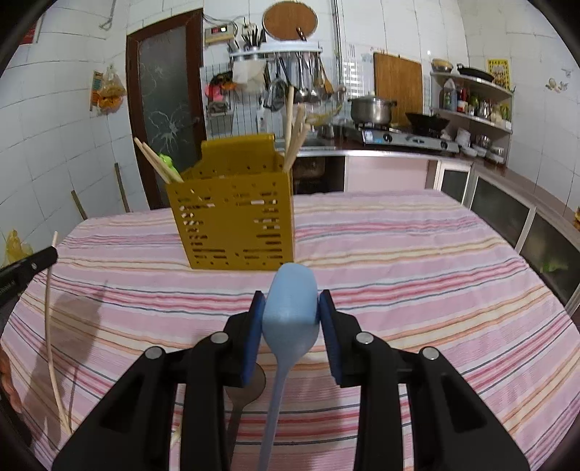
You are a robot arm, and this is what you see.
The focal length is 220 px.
Camera-to-pixel (170,324) range (inches)? Leave out the unit.
8
Camera-to-pixel (241,230) range (inches)? Leave out the unit.
10
Camera-to-pixel (459,208) range (inches)? Leave out the unit.
16
Camera-to-pixel (446,154) range (inches)? Leave out the unit.
42
